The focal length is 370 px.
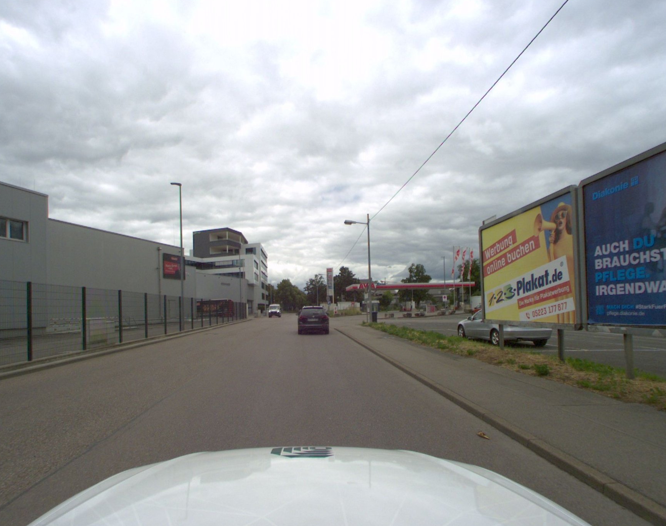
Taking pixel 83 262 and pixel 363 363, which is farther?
pixel 83 262

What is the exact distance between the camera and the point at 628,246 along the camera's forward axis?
6.60m

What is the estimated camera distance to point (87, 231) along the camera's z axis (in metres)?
33.7

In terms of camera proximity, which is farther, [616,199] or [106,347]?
[106,347]

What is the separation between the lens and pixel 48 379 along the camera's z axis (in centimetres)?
753

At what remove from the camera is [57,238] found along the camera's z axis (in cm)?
3079

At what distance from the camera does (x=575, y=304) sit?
7.63 metres

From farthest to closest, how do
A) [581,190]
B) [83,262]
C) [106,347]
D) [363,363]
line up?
[83,262] > [106,347] > [363,363] > [581,190]

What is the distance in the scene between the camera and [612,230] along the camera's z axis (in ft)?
22.7

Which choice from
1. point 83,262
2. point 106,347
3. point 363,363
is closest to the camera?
point 363,363

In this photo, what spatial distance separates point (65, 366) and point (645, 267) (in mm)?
12908

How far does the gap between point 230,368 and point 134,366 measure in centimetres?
279

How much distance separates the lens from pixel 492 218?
427 inches

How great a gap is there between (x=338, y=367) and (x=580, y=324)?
5.09m

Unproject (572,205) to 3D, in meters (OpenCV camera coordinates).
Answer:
(4.52, -1.04, 7.81)

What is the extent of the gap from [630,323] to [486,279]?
4.66m

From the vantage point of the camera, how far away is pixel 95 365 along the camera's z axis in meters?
9.52

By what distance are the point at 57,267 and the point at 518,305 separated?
35.4 meters

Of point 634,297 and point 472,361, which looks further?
point 472,361

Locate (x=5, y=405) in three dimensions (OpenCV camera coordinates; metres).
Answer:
(-5.34, 2.28, 5.33)

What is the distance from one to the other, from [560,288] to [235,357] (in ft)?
28.3

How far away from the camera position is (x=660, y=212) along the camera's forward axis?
6.10m

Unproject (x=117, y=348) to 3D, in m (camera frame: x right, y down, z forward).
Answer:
(-8.30, 3.21, 13.25)
